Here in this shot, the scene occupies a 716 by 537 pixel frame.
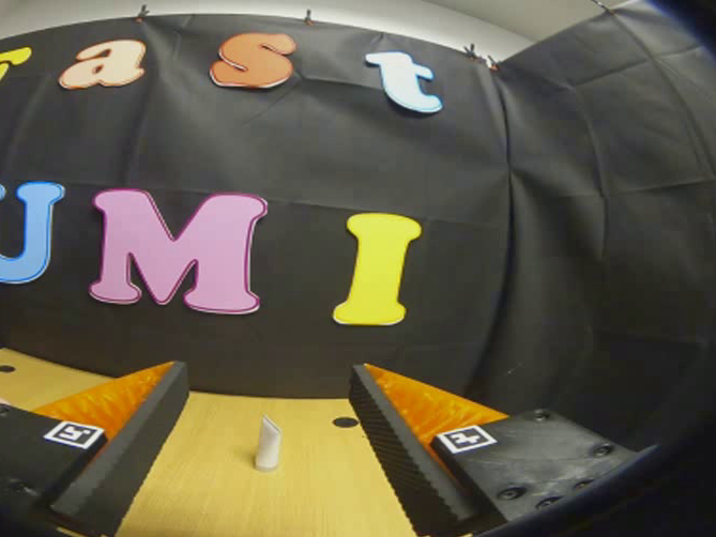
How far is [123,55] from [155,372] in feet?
2.917

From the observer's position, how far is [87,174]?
48.2 centimetres

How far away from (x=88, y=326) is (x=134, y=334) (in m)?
0.126

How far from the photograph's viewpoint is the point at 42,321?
0.483 meters

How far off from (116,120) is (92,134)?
6.8 cm

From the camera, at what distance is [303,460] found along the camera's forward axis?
1.664ft

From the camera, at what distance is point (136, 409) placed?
0.080 m

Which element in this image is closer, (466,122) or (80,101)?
(80,101)

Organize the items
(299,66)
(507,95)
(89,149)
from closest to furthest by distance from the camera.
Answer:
(89,149)
(299,66)
(507,95)

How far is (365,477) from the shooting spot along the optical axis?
18.53 inches

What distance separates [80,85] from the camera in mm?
430

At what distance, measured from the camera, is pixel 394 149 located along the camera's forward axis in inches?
27.29

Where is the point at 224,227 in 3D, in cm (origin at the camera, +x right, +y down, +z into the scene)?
(-26.1, -9.3, 59.7)

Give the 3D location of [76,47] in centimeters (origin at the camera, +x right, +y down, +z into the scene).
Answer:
(-70.3, -72.3, 38.7)

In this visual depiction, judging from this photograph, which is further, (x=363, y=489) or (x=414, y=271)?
(x=414, y=271)

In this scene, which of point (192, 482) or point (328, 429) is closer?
point (192, 482)

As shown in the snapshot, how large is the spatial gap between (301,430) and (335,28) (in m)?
1.131

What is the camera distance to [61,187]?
0.460 metres

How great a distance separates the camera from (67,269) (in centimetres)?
49.6

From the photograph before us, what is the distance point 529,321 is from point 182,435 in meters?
0.896

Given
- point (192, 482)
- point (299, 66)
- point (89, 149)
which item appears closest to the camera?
point (192, 482)

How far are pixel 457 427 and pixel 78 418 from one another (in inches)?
4.90

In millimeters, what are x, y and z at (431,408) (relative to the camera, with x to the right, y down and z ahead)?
(32, 58, 108)
